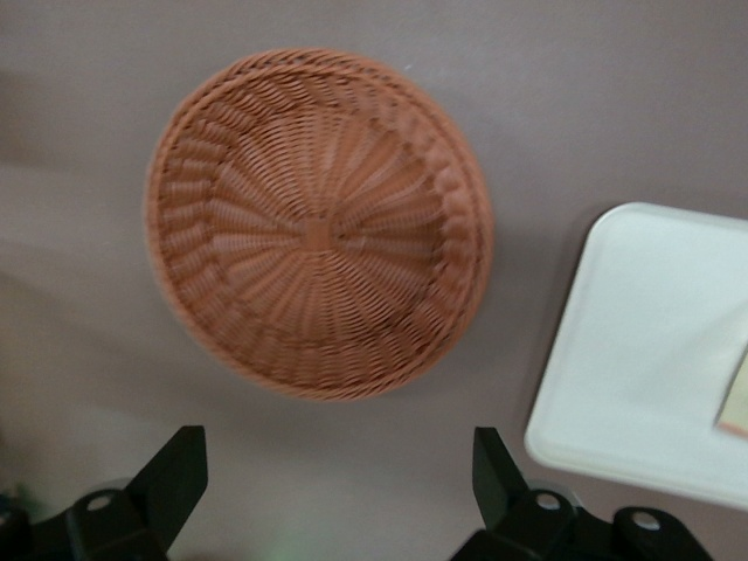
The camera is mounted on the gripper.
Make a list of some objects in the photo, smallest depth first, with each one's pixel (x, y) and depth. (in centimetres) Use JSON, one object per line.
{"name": "brown wicker basket", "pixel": [316, 220], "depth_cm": 40.5}
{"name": "white plastic cutting board", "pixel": [651, 340], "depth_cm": 41.1}

